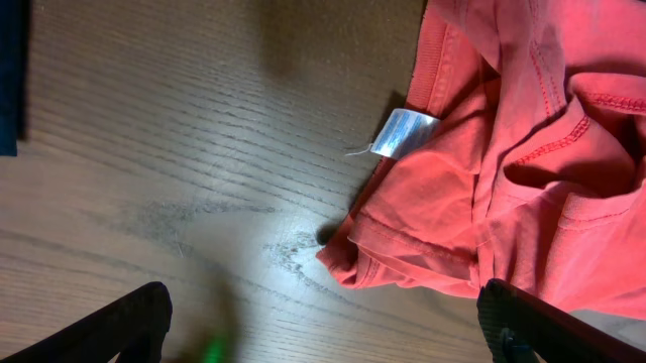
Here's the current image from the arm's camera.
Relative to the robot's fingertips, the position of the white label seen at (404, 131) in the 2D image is higher.
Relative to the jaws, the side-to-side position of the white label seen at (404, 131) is 4.8 centimetres right.
